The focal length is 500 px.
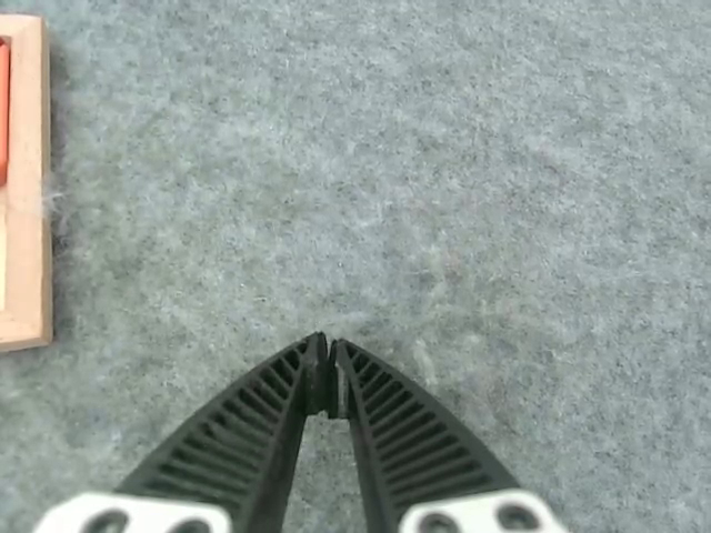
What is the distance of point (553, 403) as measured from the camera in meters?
0.185

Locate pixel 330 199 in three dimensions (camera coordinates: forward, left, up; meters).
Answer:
(0.196, 0.008, 0.024)

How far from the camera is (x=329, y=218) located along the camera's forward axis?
0.634 ft

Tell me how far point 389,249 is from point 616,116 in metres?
0.142

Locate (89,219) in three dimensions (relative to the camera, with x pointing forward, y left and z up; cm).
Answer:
(17.3, 8.9, 1.4)

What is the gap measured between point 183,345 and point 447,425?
0.099 metres

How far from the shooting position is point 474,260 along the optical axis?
0.200 meters

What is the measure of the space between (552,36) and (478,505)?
25.0 centimetres

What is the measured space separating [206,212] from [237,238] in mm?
15

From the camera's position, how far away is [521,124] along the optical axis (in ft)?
0.760

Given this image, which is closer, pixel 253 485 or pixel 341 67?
pixel 253 485

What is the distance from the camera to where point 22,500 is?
14.0cm

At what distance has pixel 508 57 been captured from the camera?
24.6 centimetres

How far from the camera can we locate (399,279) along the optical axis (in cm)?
19.0

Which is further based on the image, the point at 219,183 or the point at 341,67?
the point at 341,67

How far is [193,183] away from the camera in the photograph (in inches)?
7.34

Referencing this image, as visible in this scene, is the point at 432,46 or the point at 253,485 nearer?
the point at 253,485
